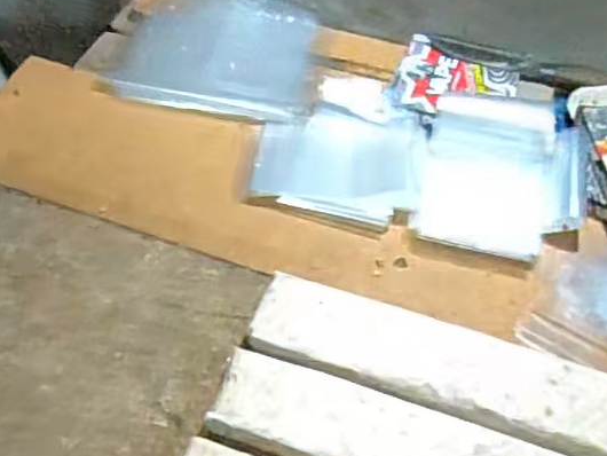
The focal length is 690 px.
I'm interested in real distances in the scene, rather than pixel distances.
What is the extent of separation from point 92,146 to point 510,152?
0.466m

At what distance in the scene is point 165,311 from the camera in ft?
2.109

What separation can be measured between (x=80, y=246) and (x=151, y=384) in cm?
16.6

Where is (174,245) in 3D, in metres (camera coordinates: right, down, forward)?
(-0.130, 0.017, 0.691)

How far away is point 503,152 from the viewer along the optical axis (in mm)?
747

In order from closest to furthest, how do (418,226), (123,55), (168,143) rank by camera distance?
(418,226), (168,143), (123,55)

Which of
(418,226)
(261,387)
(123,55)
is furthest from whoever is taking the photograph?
(123,55)

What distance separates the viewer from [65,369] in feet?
1.989

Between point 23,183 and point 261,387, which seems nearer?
point 261,387

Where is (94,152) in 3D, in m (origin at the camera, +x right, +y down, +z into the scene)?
(-0.241, -0.086, 0.778)

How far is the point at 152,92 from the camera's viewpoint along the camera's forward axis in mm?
847

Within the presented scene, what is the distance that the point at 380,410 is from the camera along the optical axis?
0.549 m

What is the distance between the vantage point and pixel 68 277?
2.137 ft

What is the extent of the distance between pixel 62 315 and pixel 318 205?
28.3 centimetres

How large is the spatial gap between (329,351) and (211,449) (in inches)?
4.88

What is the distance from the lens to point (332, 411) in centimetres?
54.7

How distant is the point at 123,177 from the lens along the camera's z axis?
755 mm

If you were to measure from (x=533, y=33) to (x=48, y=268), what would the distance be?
0.594 m

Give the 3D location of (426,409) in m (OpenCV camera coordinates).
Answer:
(0.094, 0.140, 0.557)

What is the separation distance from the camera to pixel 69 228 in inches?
27.27

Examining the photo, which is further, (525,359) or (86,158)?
(86,158)

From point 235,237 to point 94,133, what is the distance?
0.777 feet
